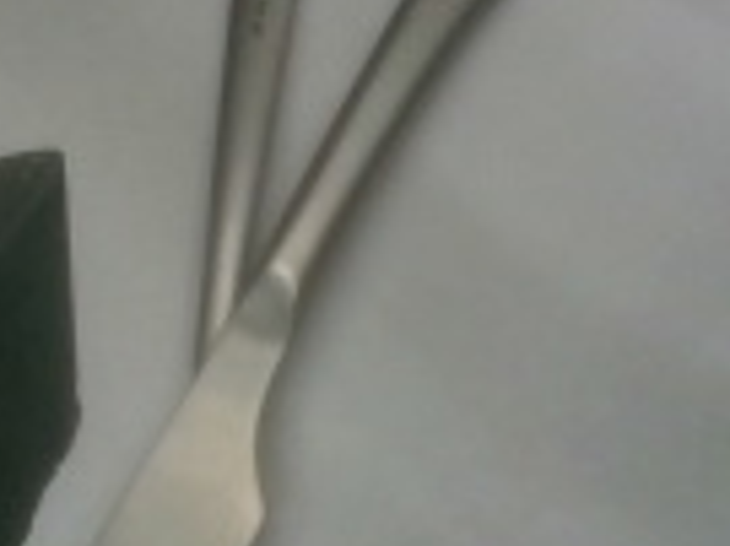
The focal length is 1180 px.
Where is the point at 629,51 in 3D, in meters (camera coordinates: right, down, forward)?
(0.049, -0.041, 0.218)

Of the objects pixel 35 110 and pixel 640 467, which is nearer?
pixel 640 467

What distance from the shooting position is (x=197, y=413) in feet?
0.62

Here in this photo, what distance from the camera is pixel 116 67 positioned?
0.22 meters

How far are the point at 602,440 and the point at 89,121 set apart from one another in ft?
0.35

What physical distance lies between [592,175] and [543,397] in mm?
41

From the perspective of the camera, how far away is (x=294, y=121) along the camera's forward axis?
0.21 m

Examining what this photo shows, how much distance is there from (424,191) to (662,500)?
6.4 cm

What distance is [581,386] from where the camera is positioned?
19.5 cm

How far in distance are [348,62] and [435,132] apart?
2.2 centimetres

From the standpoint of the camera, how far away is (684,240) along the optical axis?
204mm

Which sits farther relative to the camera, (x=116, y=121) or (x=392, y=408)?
(x=116, y=121)

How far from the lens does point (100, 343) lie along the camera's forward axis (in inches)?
7.91

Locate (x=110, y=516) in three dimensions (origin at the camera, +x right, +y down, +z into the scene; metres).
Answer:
(-0.041, 0.038, 0.191)

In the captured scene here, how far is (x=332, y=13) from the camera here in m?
0.22

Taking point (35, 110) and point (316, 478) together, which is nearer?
point (316, 478)

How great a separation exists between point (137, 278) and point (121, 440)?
2.8 cm

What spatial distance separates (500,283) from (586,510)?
0.129 ft

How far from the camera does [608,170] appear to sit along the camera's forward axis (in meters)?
0.21

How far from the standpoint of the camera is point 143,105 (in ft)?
0.71

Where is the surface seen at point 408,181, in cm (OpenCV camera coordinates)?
(0.7, -1.7, 20.9)
